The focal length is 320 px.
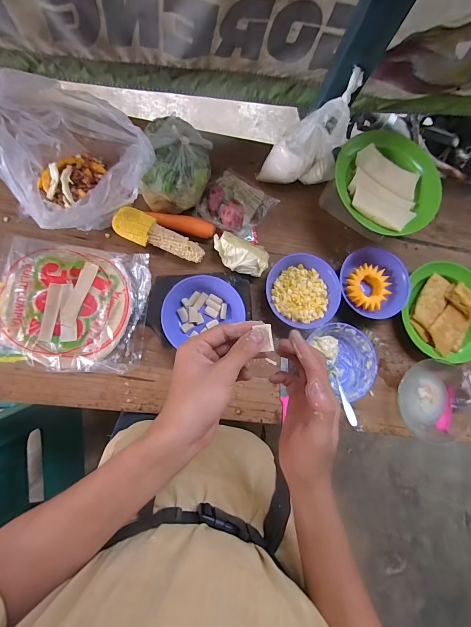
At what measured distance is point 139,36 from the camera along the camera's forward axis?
85.4 centimetres

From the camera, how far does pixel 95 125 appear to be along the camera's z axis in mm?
566

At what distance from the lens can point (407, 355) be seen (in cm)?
69.7

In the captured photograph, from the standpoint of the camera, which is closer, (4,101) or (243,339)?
(243,339)

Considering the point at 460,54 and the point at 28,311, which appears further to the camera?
the point at 460,54

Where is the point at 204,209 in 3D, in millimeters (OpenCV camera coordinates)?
(-63, -215, 658)

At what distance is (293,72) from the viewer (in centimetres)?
95.2

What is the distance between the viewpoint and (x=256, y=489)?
0.41 meters

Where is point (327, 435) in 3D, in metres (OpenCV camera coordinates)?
(0.081, 0.108, 0.282)

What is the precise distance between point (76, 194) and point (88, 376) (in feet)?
1.15

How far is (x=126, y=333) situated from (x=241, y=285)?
0.24m

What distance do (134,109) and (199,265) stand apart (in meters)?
1.68

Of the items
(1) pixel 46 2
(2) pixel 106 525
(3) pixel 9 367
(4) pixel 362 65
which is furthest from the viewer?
(1) pixel 46 2

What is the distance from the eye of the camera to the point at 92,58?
0.87 meters

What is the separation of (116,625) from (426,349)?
69.3 cm

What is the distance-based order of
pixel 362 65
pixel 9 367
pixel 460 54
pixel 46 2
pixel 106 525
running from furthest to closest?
pixel 460 54 > pixel 46 2 > pixel 9 367 > pixel 362 65 > pixel 106 525

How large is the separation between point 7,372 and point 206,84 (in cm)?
96.1

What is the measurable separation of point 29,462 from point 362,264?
3.350 feet

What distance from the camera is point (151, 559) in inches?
10.28

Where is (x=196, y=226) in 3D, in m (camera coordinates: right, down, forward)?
(-0.078, -0.176, 0.646)

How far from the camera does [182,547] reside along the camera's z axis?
27.7 centimetres

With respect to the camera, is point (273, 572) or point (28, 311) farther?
point (28, 311)

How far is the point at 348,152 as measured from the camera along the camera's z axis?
61.2cm
